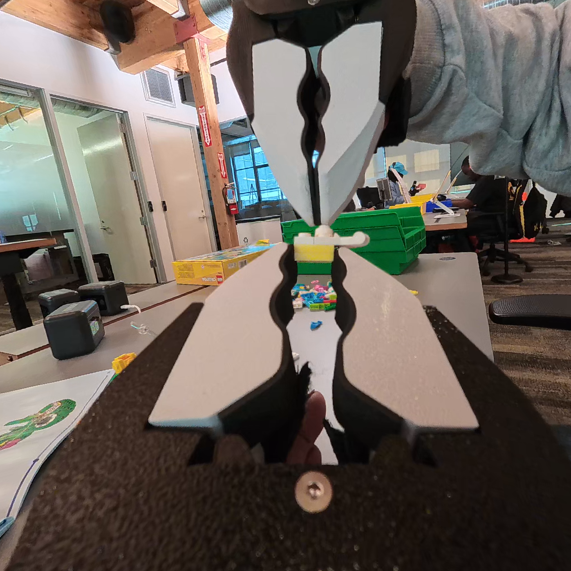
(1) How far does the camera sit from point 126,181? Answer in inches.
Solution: Close to 180.7 in.
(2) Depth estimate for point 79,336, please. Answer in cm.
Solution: 44.1 cm.
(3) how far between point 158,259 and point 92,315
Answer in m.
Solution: Around 4.659 m.
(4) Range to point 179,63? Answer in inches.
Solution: Looks like 189.9 in.
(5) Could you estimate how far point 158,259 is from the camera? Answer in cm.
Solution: It's about 482.8 cm away.
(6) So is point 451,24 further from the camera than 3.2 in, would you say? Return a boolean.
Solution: True
